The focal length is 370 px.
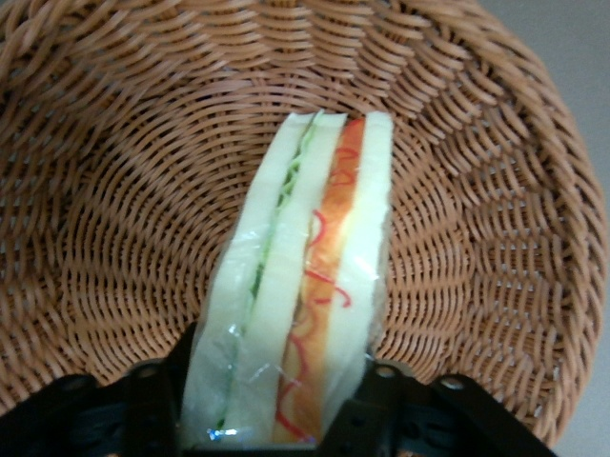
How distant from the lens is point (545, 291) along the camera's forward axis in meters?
0.167

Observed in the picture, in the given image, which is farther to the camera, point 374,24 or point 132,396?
point 374,24

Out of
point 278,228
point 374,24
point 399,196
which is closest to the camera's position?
point 278,228

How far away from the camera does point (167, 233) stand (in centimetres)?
19.0

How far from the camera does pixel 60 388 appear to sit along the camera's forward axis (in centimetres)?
10.0

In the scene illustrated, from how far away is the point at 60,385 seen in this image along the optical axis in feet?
0.330

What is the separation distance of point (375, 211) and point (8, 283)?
17.3 cm

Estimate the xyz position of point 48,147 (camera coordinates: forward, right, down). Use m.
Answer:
(0.161, -0.114, -0.038)

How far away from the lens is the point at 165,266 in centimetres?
19.1

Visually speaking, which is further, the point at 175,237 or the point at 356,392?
the point at 175,237

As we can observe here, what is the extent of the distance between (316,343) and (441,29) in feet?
0.402

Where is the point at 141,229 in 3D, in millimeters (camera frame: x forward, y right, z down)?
(188, -85, -2)

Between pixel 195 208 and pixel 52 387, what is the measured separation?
0.104m

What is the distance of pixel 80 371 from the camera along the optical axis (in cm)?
19.9

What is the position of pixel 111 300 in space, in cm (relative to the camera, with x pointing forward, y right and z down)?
(19.2, -10.3, 3.5)

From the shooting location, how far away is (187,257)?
0.633ft

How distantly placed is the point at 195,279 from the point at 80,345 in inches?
2.96

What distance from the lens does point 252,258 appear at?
0.120m

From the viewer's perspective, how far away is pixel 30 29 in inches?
5.00

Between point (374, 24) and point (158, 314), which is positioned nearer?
point (374, 24)

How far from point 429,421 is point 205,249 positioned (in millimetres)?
134

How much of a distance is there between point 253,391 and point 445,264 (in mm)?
127

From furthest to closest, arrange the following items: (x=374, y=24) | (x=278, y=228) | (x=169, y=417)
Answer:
(x=374, y=24) > (x=278, y=228) > (x=169, y=417)
